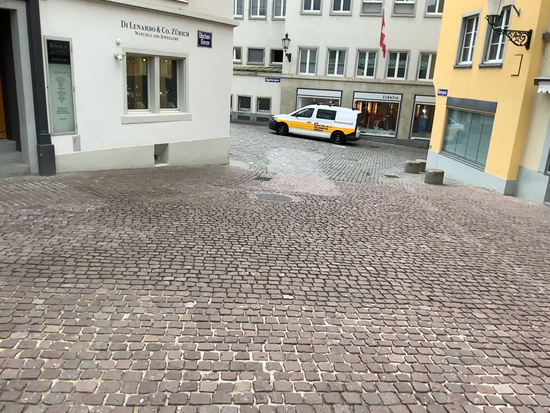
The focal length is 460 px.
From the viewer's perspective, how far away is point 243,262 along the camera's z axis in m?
4.70

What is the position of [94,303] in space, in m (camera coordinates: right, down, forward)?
(-1.33, 0.73, 3.44)

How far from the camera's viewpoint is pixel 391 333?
133 inches

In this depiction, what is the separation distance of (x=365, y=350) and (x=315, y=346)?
33cm

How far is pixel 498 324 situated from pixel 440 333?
2.12 feet

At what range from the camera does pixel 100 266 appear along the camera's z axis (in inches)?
166

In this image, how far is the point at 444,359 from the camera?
10.0 feet

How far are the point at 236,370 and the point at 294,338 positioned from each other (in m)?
0.59

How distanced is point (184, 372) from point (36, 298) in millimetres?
1511

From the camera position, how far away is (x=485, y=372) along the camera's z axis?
2941 mm

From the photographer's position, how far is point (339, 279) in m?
4.46

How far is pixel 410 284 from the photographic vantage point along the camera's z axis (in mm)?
4547

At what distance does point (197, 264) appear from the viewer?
4508 mm

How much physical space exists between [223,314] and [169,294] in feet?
1.79

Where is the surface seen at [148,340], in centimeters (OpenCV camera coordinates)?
(-80, 87, 298)

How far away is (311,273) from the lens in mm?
4566

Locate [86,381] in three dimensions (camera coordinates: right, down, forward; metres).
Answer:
(-1.01, 0.95, 2.49)
